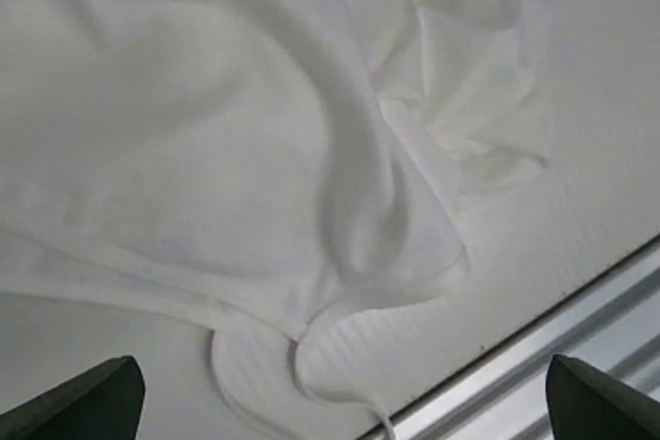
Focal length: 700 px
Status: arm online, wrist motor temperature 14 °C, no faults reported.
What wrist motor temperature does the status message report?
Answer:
14 °C
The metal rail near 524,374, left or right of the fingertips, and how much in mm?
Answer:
That's 80 mm right.
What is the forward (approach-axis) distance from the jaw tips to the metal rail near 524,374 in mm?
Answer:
89 mm in the pointing direction.
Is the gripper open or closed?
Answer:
open
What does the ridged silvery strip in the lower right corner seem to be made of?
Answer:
metal, likely aluminium
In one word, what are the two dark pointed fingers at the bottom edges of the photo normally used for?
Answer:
gripping
